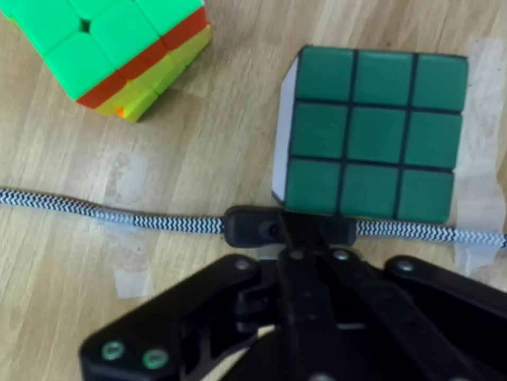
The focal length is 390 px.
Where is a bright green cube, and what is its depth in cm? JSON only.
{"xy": [319, 127], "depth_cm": 12.5}
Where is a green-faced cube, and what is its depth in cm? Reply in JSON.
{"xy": [368, 134], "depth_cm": 12.5}
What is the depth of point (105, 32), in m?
0.13
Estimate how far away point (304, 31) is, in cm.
17.7
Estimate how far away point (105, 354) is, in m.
0.08
